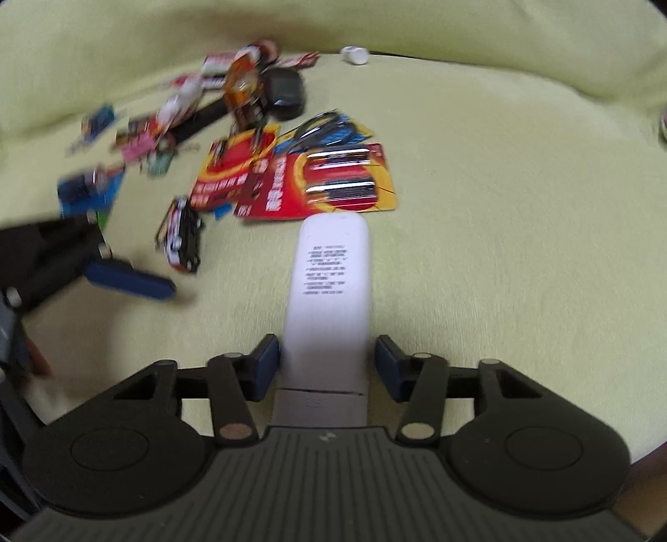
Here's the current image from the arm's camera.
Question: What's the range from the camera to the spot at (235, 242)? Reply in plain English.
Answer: From the viewpoint of this photo, the spot at (235, 242) is 8.8 in away.

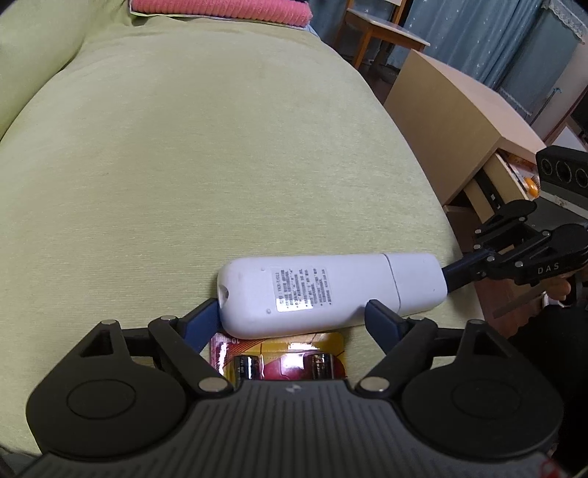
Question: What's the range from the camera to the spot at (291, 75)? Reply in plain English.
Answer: From the viewpoint of this photo, the spot at (291, 75) is 14.7 in away.

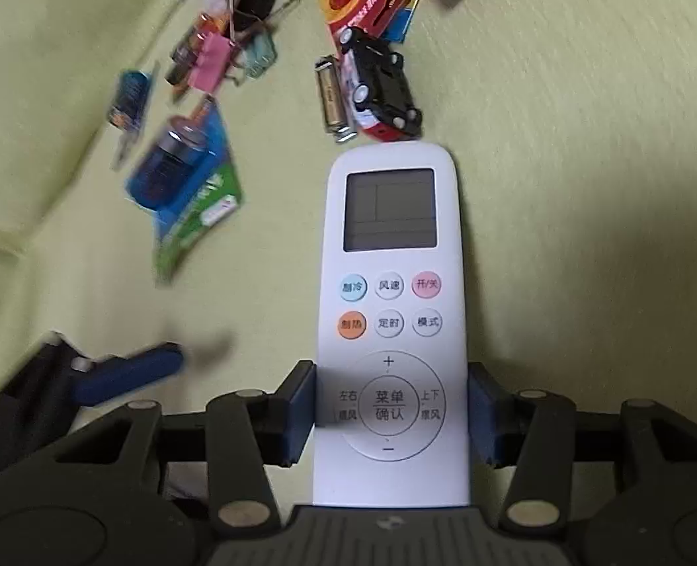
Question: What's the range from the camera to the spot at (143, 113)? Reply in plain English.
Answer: From the viewpoint of this photo, the spot at (143, 113) is 17.0 in away.

